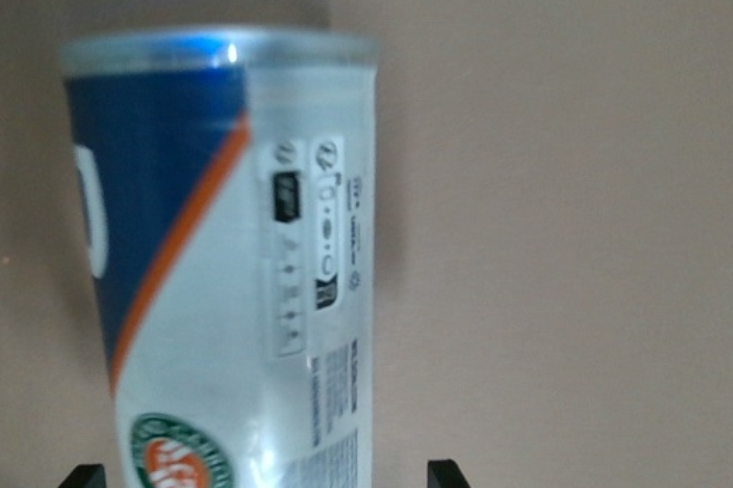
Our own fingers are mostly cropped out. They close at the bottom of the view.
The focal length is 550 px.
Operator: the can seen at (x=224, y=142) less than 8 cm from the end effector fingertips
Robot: No.
